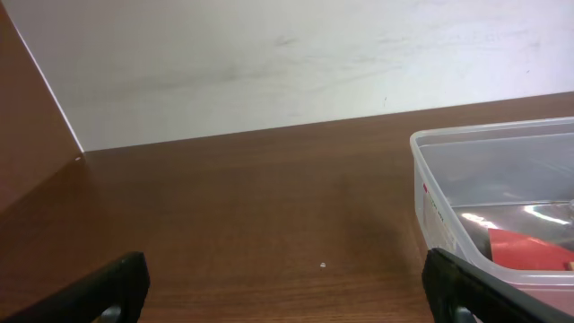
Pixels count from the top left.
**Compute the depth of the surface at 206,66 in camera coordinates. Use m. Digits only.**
0.583

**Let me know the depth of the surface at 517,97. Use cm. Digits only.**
57.8

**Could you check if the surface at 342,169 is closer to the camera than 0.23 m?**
No

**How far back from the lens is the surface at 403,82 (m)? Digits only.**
0.578

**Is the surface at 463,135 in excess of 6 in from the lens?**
Yes

